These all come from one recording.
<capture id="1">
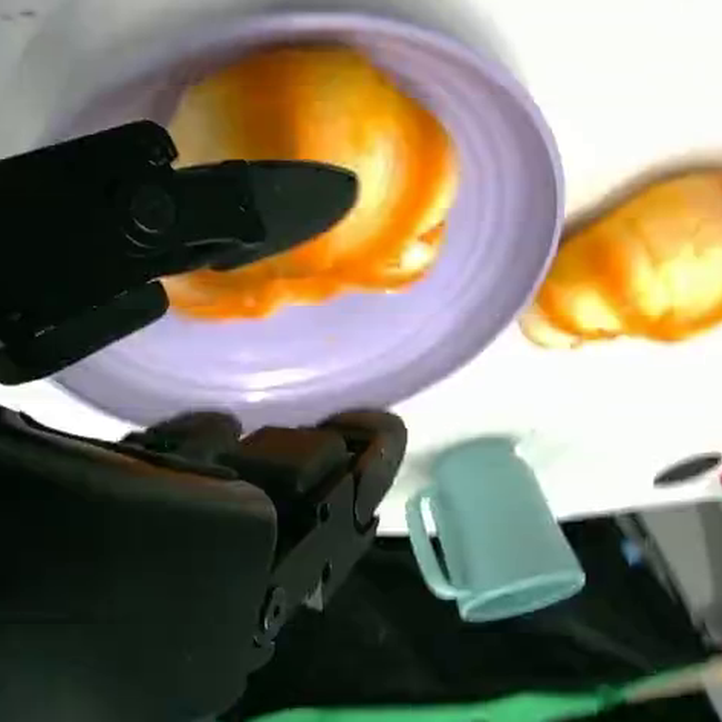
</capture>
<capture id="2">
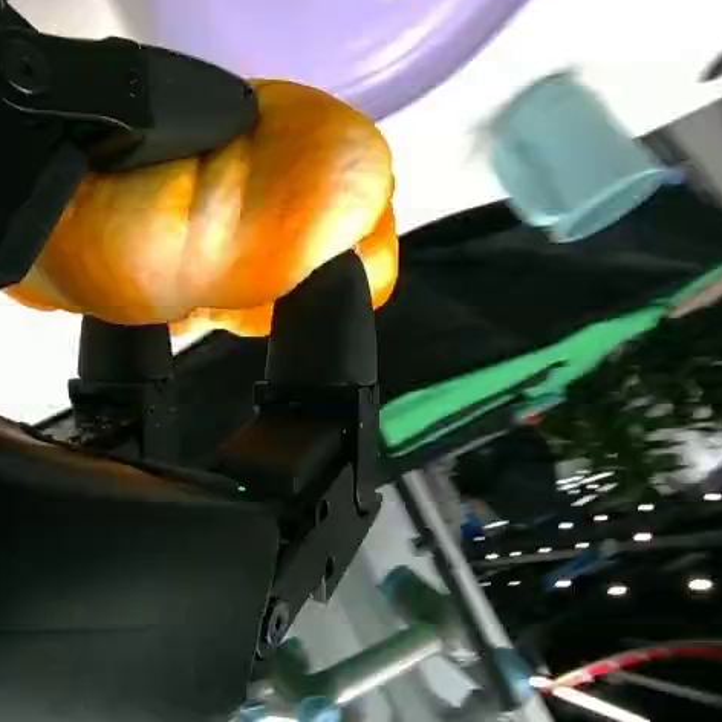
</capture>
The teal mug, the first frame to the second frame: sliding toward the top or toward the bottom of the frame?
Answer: toward the top
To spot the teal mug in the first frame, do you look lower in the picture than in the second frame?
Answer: yes
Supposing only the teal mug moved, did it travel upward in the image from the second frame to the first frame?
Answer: no
